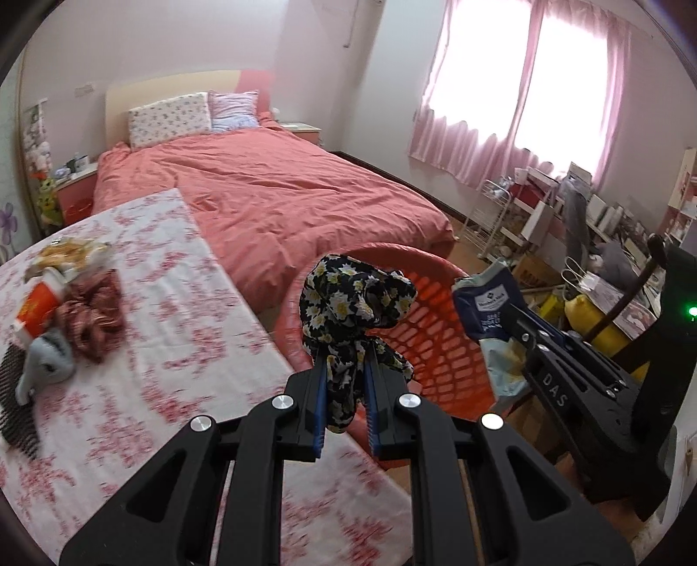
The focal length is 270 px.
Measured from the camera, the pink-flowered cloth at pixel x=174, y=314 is 8.3 inches away.
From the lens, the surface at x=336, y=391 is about 4.0 inches away.
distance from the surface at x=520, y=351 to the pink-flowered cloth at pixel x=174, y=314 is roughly 11.2 inches
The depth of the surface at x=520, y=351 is 6.2 inches.
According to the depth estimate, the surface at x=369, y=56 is 87.4 inches from the camera.
